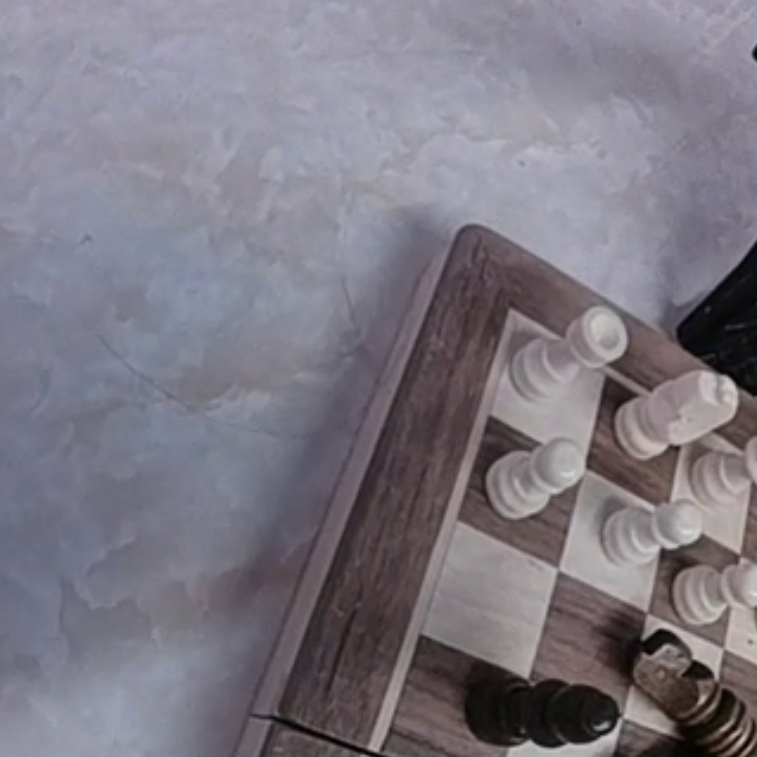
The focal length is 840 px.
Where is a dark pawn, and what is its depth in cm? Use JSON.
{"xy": [554, 713], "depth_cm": 17.8}
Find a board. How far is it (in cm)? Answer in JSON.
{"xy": [425, 594], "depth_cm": 19.3}
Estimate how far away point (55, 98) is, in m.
0.21
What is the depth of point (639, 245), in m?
0.28
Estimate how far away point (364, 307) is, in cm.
23.5
